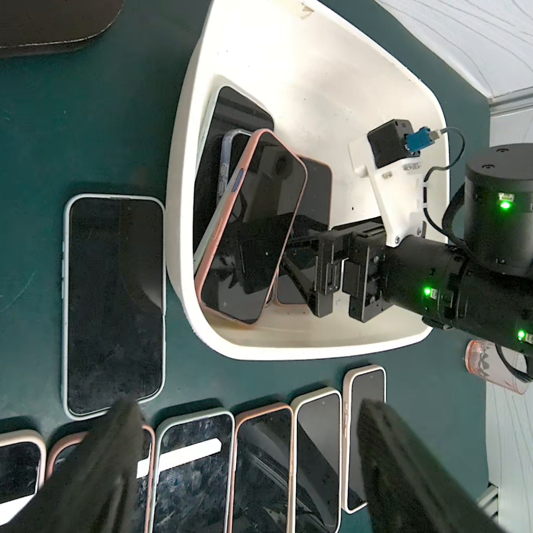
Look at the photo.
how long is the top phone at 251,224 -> 145 mm
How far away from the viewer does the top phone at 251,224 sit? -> 296 mm
